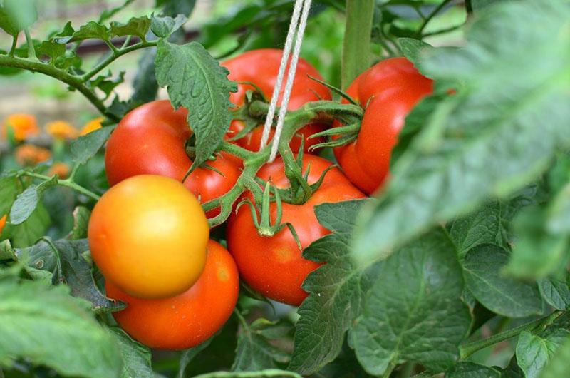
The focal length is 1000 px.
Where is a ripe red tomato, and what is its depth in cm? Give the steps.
Location: (282, 248)
Endpoints: (254, 288), (326, 160)
Span in pixels = sqrt((326 - 254)^2 + (288 - 160)^2) = 147 px
Physical span ≈ 8.4 cm
Distance from the camera = focal length * physical span / span in pixels = 1000 * 8.4 / 147 = 57.1 cm
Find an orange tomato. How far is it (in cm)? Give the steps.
Location: (184, 307)
Endpoints: (128, 333), (238, 280)
Span in pixels = sqrt((238 - 128)^2 + (333 - 280)^2) = 122 px
Physical span ≈ 6.7 cm
Distance from the camera = focal length * physical span / span in pixels = 1000 * 6.7 / 122 = 54.9 cm
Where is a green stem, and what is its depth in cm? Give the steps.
Location: (505, 335)
Endpoints: (459, 353), (562, 312)
Span in pixels = sqrt((562 - 459)^2 + (353 - 312)^2) = 111 px
Physical span ≈ 6.0 cm
Distance from the camera = focal length * physical span / span in pixels = 1000 * 6.0 / 111 = 54.1 cm
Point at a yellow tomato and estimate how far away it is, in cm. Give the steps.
Location: (149, 236)
Endpoints: (120, 182), (179, 293)
Span in pixels = sqrt((179 - 120)^2 + (293 - 182)^2) = 126 px
Physical span ≈ 6.2 cm
Distance from the camera = focal length * physical span / span in pixels = 1000 * 6.2 / 126 = 49.2 cm
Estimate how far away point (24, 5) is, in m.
0.43
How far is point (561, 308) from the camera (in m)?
0.53
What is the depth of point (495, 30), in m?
0.38
